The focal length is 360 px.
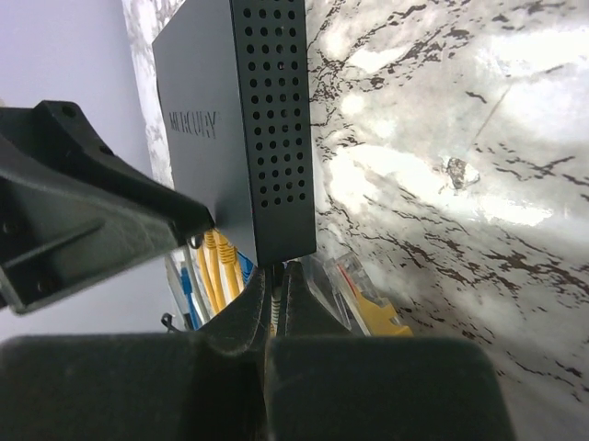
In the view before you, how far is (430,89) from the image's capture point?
3.13 inches

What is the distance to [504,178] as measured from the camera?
6.8cm

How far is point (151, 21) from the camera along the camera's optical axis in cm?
35.6

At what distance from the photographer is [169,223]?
14.9 cm

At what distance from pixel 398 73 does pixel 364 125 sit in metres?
0.018

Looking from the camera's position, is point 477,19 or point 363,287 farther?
point 363,287

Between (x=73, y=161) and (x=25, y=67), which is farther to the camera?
(x=25, y=67)

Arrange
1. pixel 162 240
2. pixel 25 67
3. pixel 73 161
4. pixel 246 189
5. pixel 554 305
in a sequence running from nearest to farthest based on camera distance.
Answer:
pixel 554 305 < pixel 246 189 < pixel 162 240 < pixel 73 161 < pixel 25 67

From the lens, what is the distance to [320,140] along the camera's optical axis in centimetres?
12.3

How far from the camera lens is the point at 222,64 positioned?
0.121 meters

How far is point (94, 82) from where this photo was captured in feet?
1.873

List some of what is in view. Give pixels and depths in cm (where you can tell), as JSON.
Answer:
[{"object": "loose yellow plug", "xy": [373, 303], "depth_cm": 10.6}, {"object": "grey plug", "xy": [276, 301]}]

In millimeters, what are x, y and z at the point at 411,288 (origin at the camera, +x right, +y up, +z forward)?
(31, -18, 98)

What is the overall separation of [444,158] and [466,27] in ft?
0.085

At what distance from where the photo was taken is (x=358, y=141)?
0.345 feet

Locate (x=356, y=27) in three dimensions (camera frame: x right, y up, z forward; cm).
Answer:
(1.6, 5.2, 9.6)

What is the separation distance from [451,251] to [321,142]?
5.9 centimetres
